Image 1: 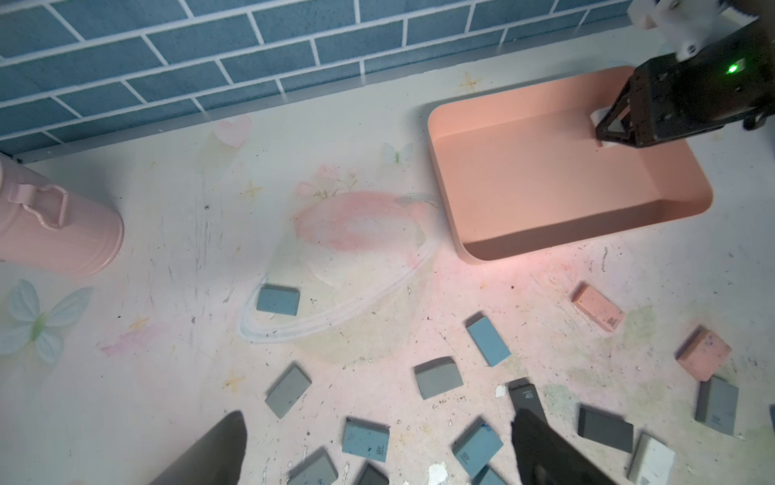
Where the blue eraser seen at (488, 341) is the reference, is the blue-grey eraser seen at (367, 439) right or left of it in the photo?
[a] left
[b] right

[a]

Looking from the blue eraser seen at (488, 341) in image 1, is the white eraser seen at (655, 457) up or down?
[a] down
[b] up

[a]

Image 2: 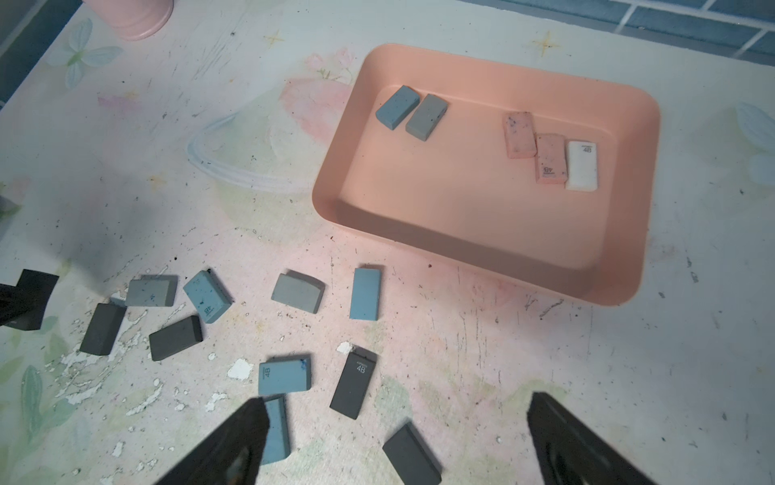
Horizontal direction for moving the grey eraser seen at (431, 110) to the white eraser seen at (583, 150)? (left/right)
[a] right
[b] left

[a]

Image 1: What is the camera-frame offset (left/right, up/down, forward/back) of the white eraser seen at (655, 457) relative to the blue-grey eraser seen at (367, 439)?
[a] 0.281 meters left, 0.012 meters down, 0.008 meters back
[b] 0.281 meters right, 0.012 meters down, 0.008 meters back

[b]

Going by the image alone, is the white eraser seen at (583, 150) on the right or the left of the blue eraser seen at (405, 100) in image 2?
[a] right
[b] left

[a]

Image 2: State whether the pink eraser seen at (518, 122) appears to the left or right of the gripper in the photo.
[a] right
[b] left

[a]

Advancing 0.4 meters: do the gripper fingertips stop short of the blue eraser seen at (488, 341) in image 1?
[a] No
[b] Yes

[a]

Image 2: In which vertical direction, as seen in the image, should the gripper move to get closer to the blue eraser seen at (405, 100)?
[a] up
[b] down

[a]

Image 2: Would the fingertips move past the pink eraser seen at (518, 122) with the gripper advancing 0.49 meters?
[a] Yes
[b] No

[a]

